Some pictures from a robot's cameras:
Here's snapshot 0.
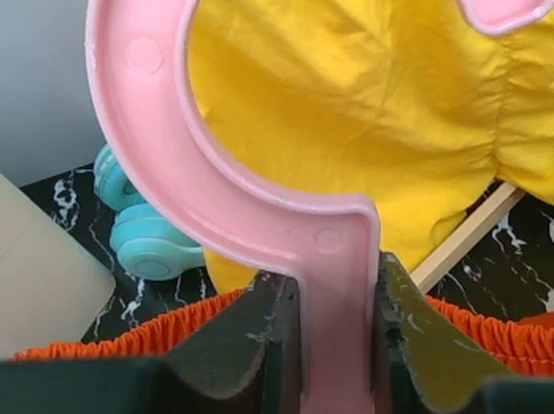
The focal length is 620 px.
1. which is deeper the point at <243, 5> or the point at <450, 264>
The more distant is the point at <450, 264>.
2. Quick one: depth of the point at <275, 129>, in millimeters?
Close to 441 mm.
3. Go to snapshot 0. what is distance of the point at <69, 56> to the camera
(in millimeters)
Looks like 626 mm.
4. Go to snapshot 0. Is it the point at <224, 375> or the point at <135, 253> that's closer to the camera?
Going with the point at <224, 375>.
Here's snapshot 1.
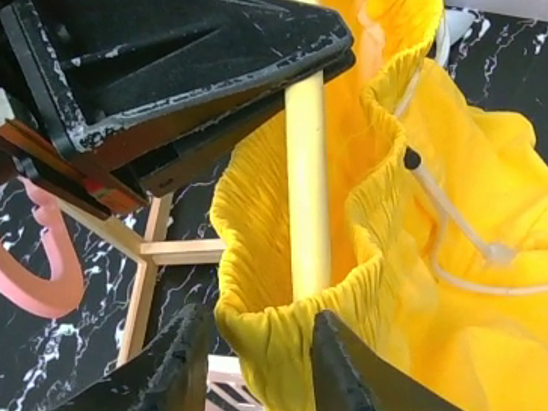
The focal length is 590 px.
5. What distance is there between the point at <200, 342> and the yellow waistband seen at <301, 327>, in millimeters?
The distance is about 27 mm.
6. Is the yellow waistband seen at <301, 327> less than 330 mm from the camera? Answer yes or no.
yes
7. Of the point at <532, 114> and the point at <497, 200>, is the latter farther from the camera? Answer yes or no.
no
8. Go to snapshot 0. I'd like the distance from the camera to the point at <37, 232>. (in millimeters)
Somewhere near 552 mm.
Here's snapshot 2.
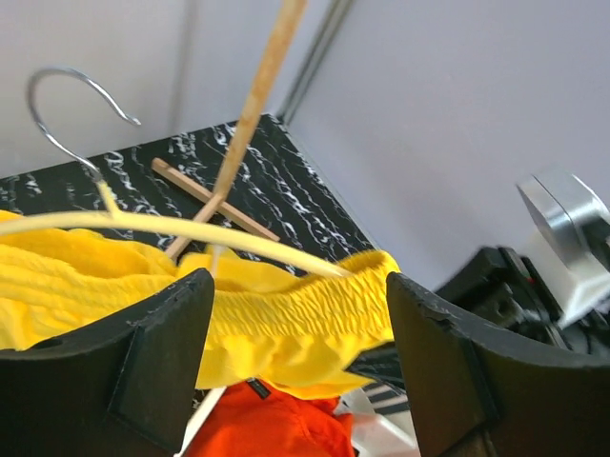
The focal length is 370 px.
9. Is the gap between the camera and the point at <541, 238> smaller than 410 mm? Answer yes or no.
yes
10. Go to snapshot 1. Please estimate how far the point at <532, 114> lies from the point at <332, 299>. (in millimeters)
roughly 552 mm
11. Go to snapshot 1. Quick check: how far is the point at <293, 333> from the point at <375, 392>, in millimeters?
I'd say 54 mm.
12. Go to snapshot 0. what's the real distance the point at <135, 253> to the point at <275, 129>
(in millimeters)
I get 233 mm.
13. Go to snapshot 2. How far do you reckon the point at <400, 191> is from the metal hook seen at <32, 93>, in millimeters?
643 mm
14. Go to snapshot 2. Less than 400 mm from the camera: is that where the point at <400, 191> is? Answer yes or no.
no
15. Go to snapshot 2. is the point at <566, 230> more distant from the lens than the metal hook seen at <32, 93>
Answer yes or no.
no
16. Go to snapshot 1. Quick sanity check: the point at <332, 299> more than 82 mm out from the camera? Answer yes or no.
yes
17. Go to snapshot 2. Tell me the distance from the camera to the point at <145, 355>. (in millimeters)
Roughly 87 mm.
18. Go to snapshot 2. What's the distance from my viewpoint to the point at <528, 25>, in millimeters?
Its depth is about 521 mm.
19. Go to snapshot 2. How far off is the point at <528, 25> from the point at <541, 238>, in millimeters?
roughly 463 mm
